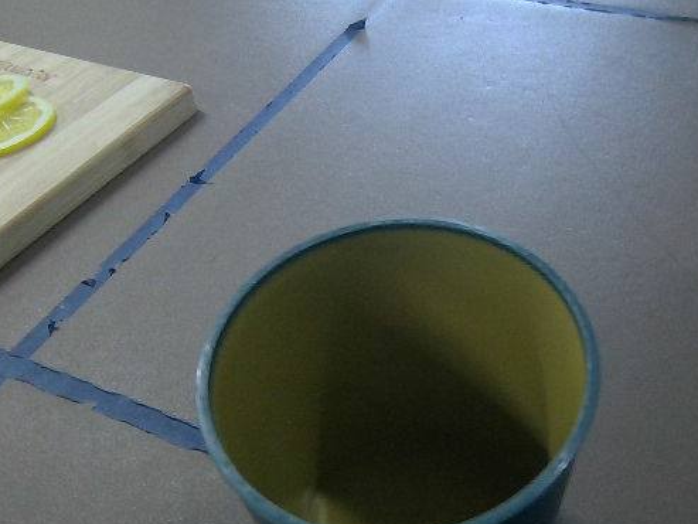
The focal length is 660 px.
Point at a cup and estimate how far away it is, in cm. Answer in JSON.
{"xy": [401, 426], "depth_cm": 20.8}
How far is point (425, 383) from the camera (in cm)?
19.4
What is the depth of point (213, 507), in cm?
21.6
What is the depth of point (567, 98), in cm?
37.9
